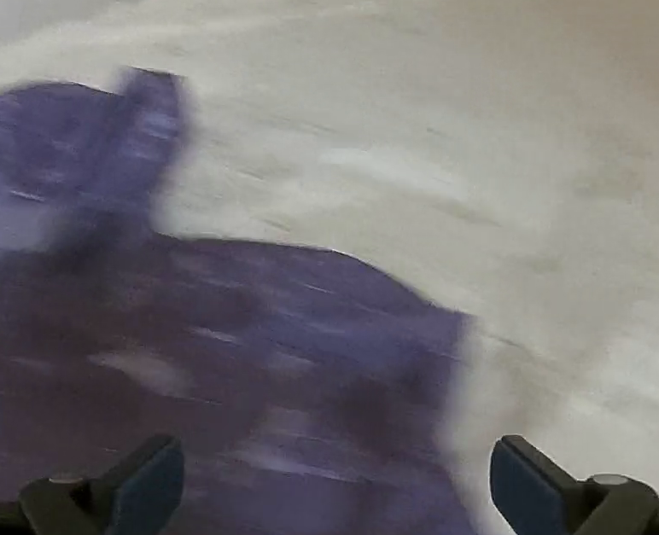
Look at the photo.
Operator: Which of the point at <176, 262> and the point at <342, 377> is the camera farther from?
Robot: the point at <176, 262>
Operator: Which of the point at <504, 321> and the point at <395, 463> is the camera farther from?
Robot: the point at <504, 321>
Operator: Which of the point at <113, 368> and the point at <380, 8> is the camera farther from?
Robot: the point at <380, 8>
